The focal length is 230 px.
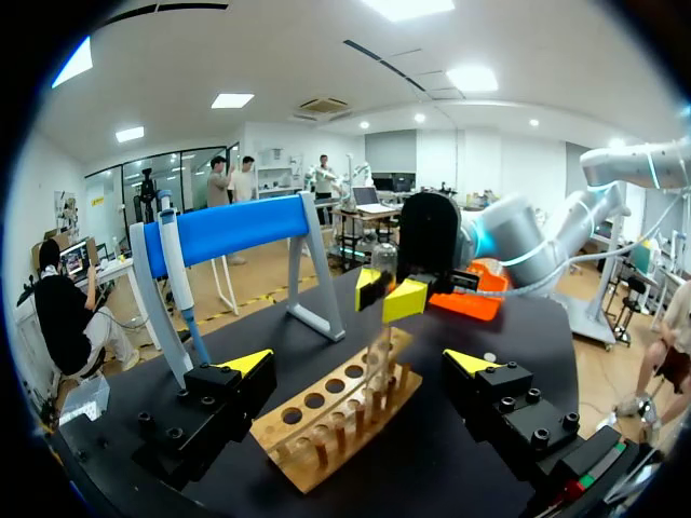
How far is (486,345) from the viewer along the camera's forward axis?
15.39 inches

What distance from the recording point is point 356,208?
2303 millimetres

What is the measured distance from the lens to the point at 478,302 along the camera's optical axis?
0.464 metres

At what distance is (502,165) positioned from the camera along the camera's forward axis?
12.324 ft

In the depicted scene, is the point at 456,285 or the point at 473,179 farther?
the point at 473,179

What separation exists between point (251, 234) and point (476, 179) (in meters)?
5.176

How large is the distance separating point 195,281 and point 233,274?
0.556 meters

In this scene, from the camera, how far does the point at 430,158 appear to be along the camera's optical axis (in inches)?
193.44

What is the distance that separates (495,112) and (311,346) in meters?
4.429

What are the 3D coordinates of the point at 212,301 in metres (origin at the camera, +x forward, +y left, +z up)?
(2.022, 1.498, -0.324)

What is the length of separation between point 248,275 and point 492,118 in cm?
484.2

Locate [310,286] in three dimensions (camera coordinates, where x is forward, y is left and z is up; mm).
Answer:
(2386, 491, -172)

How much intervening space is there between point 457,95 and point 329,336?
4004 mm

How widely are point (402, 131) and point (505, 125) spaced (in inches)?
106.55

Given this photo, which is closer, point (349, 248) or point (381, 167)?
point (349, 248)

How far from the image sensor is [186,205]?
4.158 meters

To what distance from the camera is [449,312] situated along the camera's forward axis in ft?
1.684

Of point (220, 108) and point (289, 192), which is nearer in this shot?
point (220, 108)

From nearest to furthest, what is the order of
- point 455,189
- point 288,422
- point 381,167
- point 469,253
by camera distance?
point 288,422 < point 469,253 < point 455,189 < point 381,167

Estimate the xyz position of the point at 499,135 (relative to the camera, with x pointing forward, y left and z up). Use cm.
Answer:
(352.4, -299.7, 284.6)

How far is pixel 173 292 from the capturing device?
8.06 inches

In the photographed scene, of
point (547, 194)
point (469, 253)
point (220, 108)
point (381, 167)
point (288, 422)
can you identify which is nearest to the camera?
point (288, 422)

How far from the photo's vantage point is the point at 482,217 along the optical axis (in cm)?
34.3
